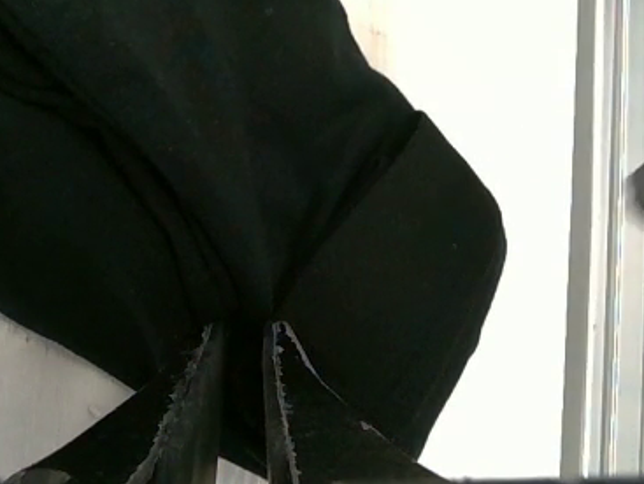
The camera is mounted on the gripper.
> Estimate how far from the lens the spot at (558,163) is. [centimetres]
25 centimetres.
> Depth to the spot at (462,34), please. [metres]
0.21 metres.
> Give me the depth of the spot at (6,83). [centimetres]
12 centimetres.
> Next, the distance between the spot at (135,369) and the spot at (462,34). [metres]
0.14 metres.
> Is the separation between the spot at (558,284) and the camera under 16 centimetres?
No.
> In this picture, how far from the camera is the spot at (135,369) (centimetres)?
14 centimetres.
